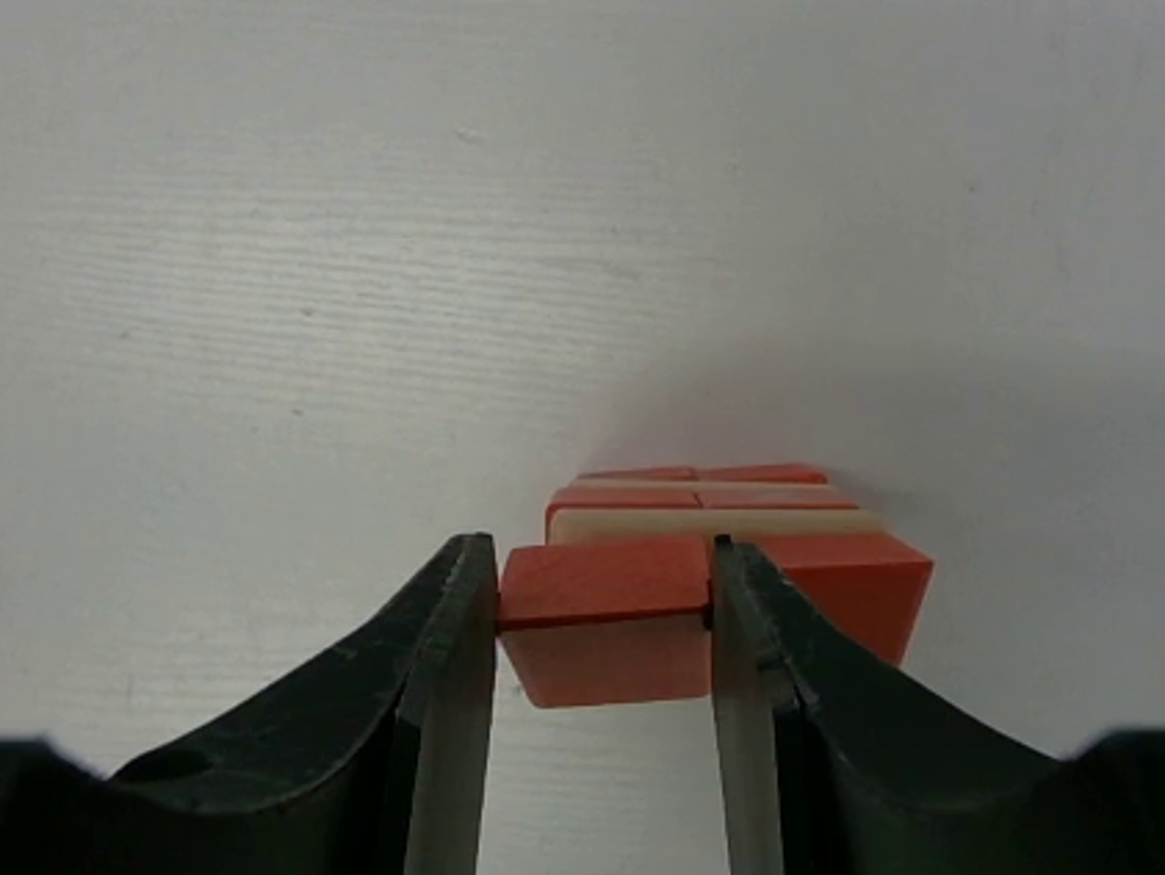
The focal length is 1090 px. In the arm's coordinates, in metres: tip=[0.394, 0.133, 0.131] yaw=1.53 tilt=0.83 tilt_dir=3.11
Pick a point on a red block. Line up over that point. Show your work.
Red block: at (601, 621)
Spot straight below the gripper: (603, 550)
Offset right in the image ≈ 0.000 m
Offset up in the image ≈ -0.008 m
Image right, in the arm's axes = (cos(yaw), sin(yaw)) = (cos(1.53), sin(1.53)) = (0.041, 0.999)
Image up, in the arm's axes = (-sin(yaw), cos(yaw)) = (-0.999, 0.041)
Move = offset right * image right + offset up * image up = 0.000 * (0.041, 0.999) + (-0.008) * (-0.999, 0.041) = (0.008, 0.000) m
Target = tip + move = (0.394, 0.133) + (0.008, 0.000) = (0.402, 0.133) m
Distance to move = sqrt(0.008^2 + 0.000^2) = 0.008 m
Already lined up (within 0.02 m)? 0.008 < 0.02, so yes
